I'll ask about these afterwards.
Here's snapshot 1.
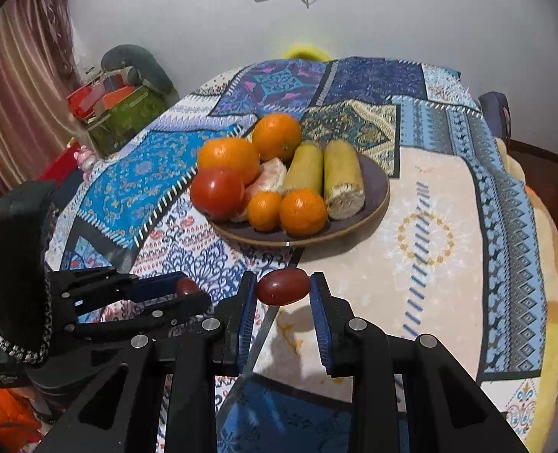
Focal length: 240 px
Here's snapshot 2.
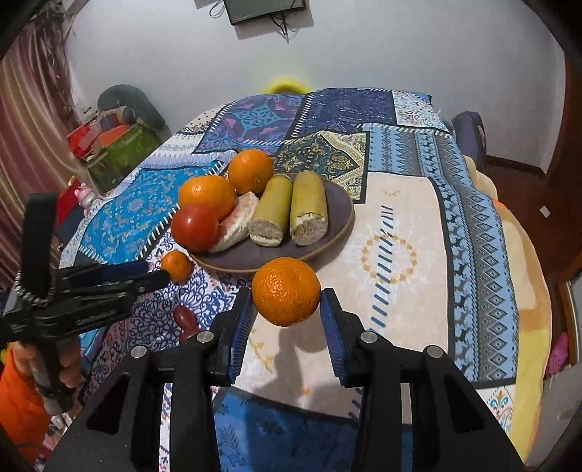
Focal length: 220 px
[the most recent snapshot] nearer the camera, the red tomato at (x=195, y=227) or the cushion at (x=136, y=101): the red tomato
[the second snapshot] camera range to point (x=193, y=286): 0.220 metres
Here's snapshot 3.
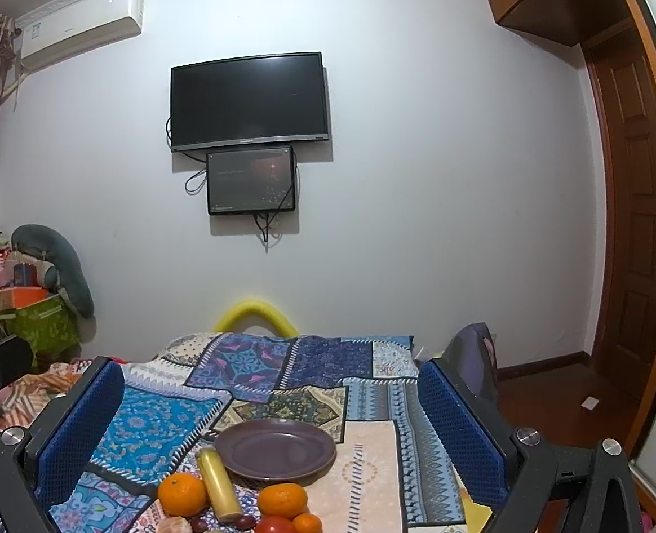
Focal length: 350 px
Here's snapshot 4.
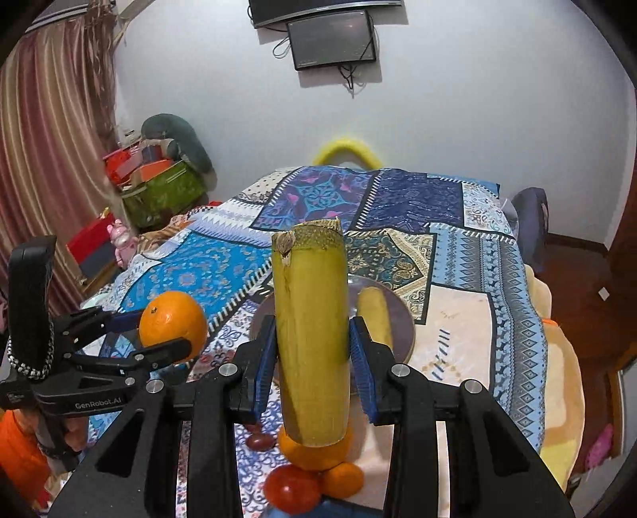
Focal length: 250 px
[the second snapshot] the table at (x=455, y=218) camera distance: 0.193 metres
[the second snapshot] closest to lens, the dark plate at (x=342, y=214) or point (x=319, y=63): the dark plate at (x=342, y=214)
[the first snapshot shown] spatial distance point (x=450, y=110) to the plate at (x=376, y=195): 0.268 metres
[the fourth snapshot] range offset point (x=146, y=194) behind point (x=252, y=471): 1.020 metres
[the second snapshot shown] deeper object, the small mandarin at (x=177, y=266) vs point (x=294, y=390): the small mandarin at (x=177, y=266)
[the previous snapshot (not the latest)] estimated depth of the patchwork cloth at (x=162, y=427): 0.524 metres
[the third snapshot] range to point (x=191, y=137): 1.402 metres
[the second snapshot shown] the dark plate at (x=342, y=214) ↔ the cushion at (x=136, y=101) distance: 1.584 metres
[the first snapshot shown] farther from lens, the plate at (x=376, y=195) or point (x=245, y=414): the plate at (x=376, y=195)
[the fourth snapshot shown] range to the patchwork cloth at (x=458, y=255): 0.349 metres
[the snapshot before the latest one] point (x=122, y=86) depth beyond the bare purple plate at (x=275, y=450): 0.890 metres
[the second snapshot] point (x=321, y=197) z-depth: 0.221 metres
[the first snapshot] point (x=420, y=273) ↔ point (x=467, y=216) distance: 0.083 metres
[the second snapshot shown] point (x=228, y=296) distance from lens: 0.200 metres
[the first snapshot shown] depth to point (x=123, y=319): 0.187 metres
